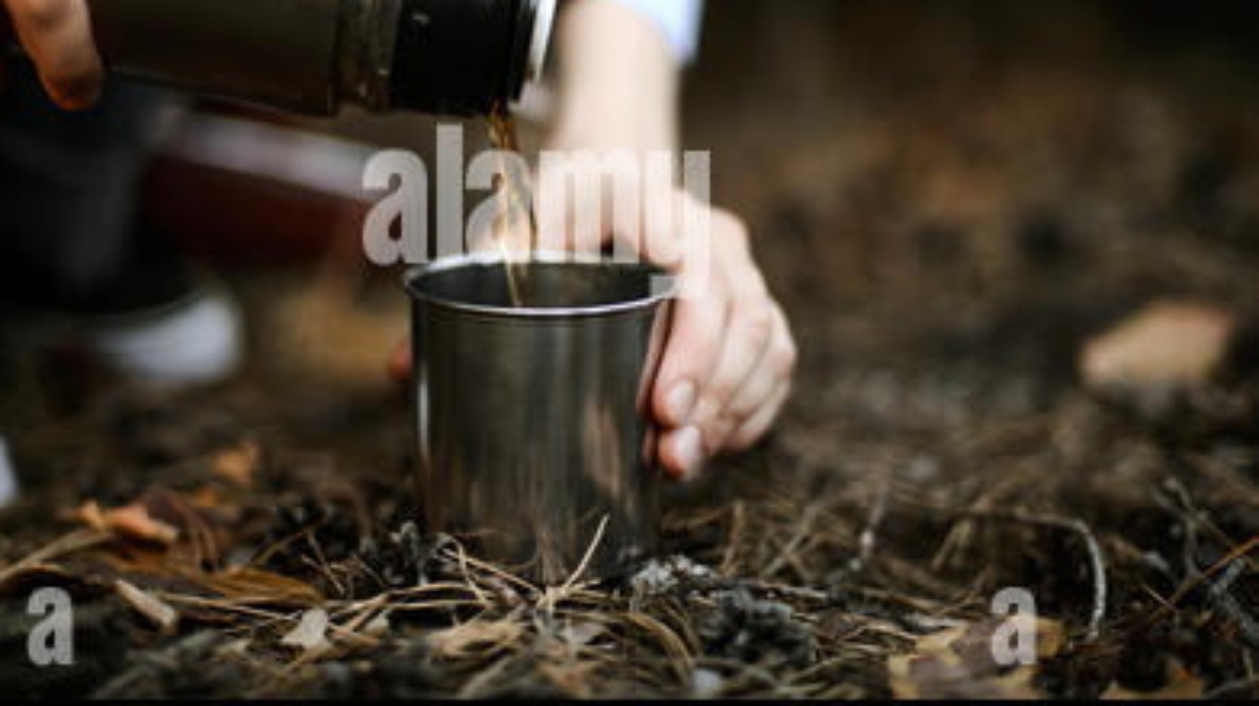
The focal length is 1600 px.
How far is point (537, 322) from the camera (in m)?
0.41
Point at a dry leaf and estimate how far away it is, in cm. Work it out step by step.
Location: (971, 665)
Edges: (888, 675), (1061, 643)
Span in pixels = sqrt((1061 - 888)^2 + (675 - 643)^2) = 176 px
Actual span ≈ 4.3 cm
Distance from the camera = focal length * actual span / span in pixels = 1600 * 4.3 / 176 = 39.1 cm
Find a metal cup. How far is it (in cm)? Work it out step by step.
Location: (537, 409)
Edges: (518, 264), (563, 579)
Span in pixels = sqrt((563 - 518)^2 + (579 - 264)^2) = 318 px
Actual span ≈ 8.5 cm
Distance from the camera = focal length * actual span / span in pixels = 1600 * 8.5 / 318 = 42.8 cm
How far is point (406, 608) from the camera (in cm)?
41.7
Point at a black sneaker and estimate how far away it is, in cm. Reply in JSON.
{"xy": [104, 322], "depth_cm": 68.8}
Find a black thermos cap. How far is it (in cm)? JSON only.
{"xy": [467, 11], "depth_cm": 42.2}
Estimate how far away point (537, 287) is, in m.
0.49
